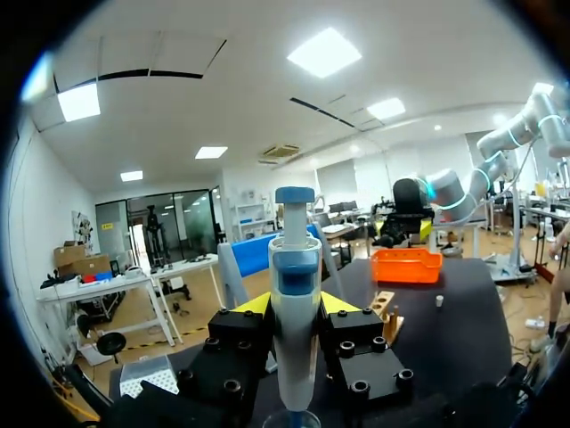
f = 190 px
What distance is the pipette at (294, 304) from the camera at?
approximately 0.11 m
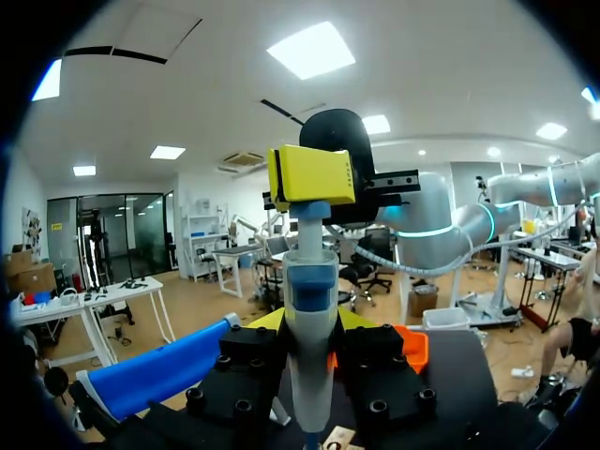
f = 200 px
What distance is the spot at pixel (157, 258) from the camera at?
approximately 4.48 m
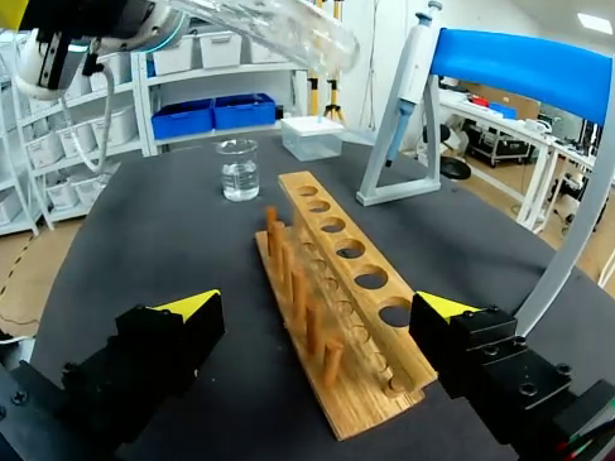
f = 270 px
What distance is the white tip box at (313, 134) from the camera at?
approximately 0.51 m
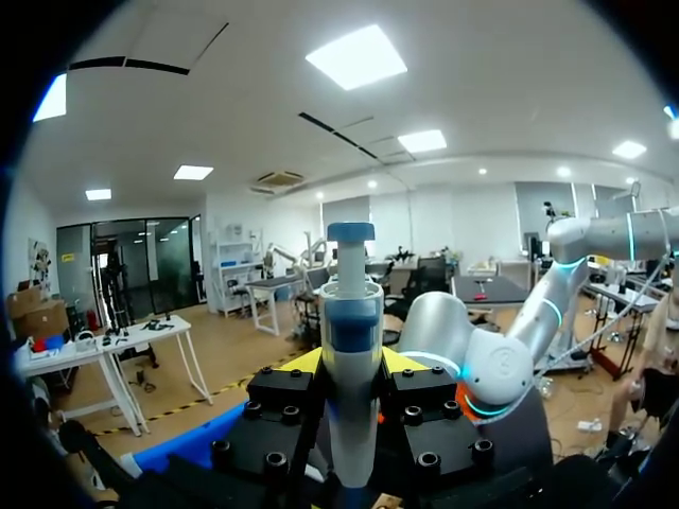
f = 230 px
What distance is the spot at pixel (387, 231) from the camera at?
approximately 5.47 m
